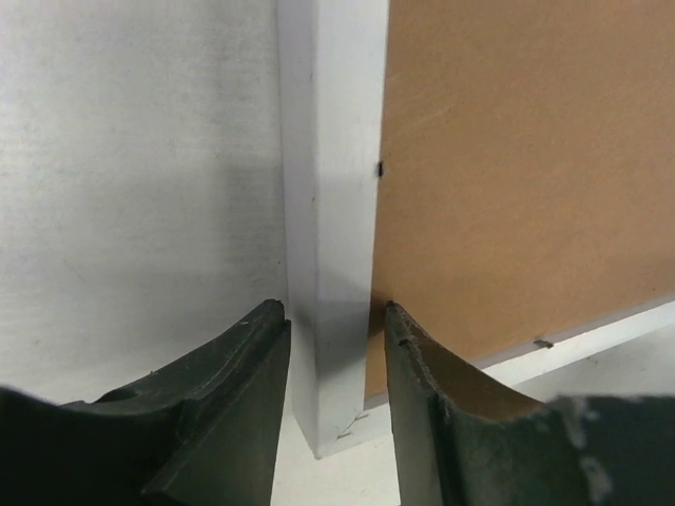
<question>Between the point at (x=462, y=371) and the point at (x=474, y=158), which is further from where the shot was taken?</question>
<answer>the point at (x=474, y=158)</answer>
<question>Between the point at (x=249, y=382) and the point at (x=87, y=359), which is further from where the shot was taken?</question>
<answer>the point at (x=87, y=359)</answer>
<question>Between the point at (x=138, y=27) and the point at (x=265, y=208), which is further from where the shot was taken?</question>
<answer>the point at (x=265, y=208)</answer>
<question>In the actual world, the point at (x=87, y=359) is how far from the point at (x=474, y=158)?</question>
<answer>13.3 cm</answer>
<question>distance camera the point at (x=275, y=381)</question>
<answer>12.5 cm</answer>
<question>Determine the distance from the point at (x=265, y=208) to the point at (x=462, y=371).</question>
<answer>7.7 cm</answer>
<question>What's the as-the-crow-flies distance from the point at (x=138, y=27) to the point at (x=249, y=382)?</question>
<answer>8.3 cm</answer>
